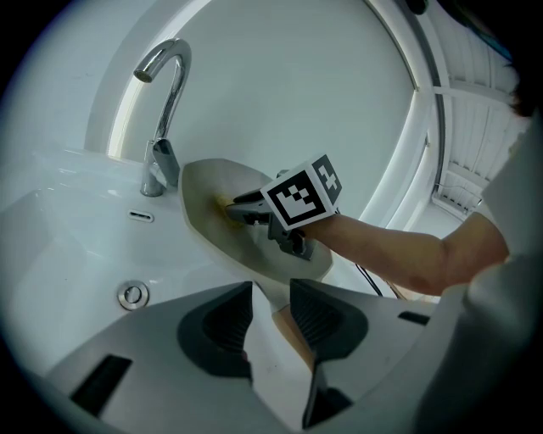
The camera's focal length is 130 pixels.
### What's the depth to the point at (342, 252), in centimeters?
17.5 centimeters

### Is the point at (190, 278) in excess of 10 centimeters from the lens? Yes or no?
Yes

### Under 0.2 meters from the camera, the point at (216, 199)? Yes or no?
No

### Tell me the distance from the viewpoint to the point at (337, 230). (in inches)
6.8 inches

